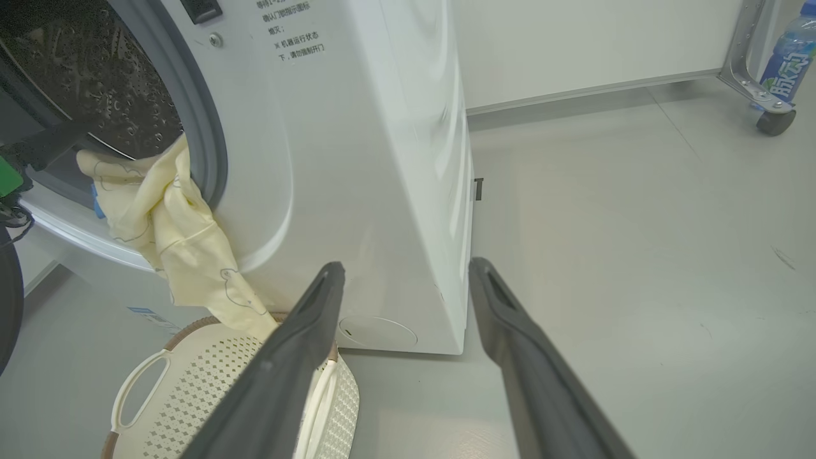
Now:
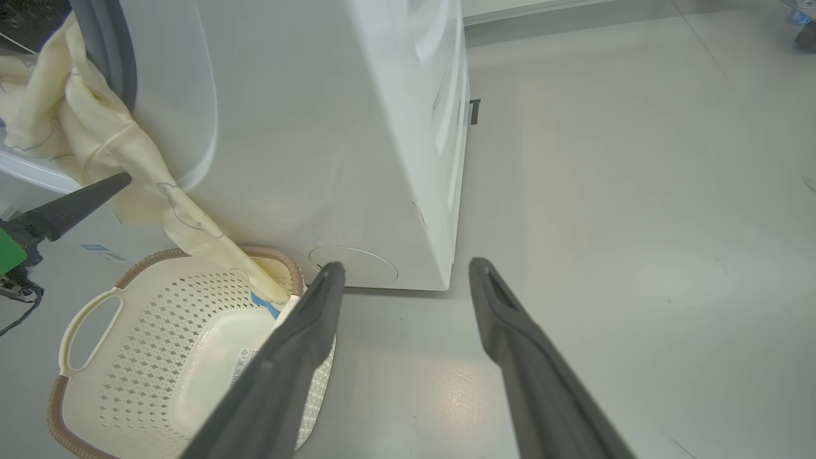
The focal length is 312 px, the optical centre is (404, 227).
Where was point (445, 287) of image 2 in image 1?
[459, 351]
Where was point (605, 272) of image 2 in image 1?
[603, 336]
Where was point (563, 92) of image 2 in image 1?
[556, 170]
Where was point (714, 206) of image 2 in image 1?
[697, 274]
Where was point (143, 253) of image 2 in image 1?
[187, 316]
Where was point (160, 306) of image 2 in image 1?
[199, 367]
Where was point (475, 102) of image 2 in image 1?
[479, 180]
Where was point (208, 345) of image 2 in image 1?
hidden
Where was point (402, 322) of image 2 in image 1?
[421, 384]
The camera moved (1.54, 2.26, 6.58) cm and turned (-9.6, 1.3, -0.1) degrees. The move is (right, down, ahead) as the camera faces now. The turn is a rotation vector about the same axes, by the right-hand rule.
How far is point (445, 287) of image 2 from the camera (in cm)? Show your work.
In image 1: (459, 351)
Lens distortion: small
With the camera's turn undone = (459, 351) rotated by (9.6, -1.3, 0.1) degrees = (449, 293)
Shift in y = 293 - 287 = 6 px, too small to triangulate
Depth by eye ~ 36.8 cm
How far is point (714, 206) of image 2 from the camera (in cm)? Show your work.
In image 1: (697, 274)
Lens distortion: too large to triangulate
Depth by eye ~ 37.8 cm
